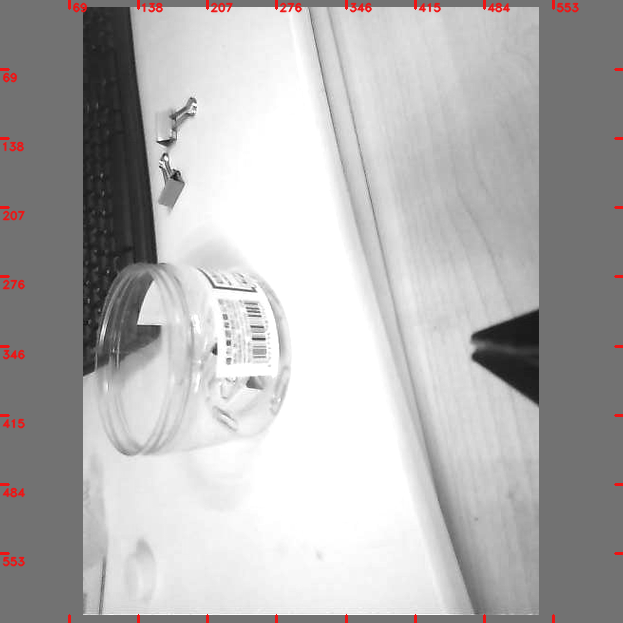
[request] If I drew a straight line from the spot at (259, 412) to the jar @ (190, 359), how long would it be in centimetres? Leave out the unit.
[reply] 5.6
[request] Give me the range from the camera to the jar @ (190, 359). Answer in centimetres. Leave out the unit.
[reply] 19.4
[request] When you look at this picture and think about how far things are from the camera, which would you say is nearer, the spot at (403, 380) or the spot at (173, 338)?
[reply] spot at (173, 338)
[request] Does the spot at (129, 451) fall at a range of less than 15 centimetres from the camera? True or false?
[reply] false
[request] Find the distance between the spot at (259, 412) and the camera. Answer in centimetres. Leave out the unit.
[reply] 23.0
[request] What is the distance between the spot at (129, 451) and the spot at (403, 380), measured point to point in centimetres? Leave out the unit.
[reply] 14.7
